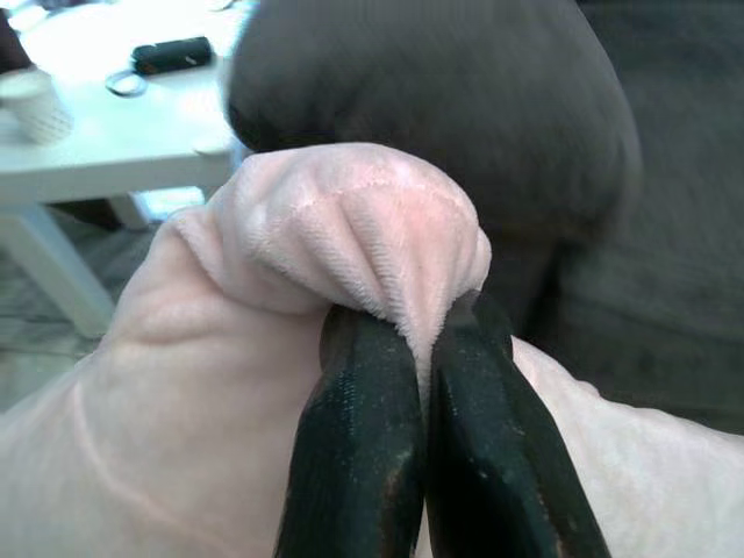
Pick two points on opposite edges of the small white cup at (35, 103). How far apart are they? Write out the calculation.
Physical size ≈ 5.9 cm
Opposite edges: (14, 115), (56, 93)
Apparent size = √((56 − 14)² + (115 − 93)²) = 47 px
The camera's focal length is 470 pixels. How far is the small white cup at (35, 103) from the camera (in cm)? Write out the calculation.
Distance = focal length × physical size / apparent size = 470 × 5.9 / 47 = 59.0 cm
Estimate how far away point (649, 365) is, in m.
0.374
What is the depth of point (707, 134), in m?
0.365
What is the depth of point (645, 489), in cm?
15.6
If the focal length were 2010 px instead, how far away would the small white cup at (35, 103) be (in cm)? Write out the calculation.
Distance = focal length × physical size / apparent size = 2010 × 5.9 / 47 = 252.3 cm
